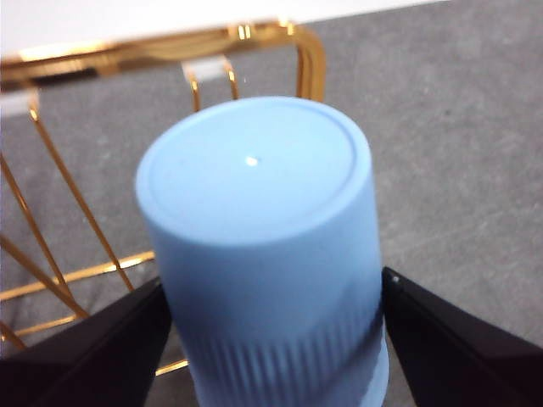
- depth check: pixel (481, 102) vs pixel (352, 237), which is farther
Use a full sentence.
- Measured from the camera, the farther of pixel (481, 102) and pixel (352, 237) is pixel (481, 102).
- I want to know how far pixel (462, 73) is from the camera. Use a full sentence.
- The depth of pixel (462, 73) is 48.4 cm.
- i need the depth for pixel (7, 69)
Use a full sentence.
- Pixel (7, 69) appears at a camera distance of 10.1 cm.
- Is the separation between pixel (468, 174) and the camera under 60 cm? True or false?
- True.
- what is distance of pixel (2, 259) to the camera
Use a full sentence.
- As far as I can tell, pixel (2, 259) is 29.3 cm from the camera.
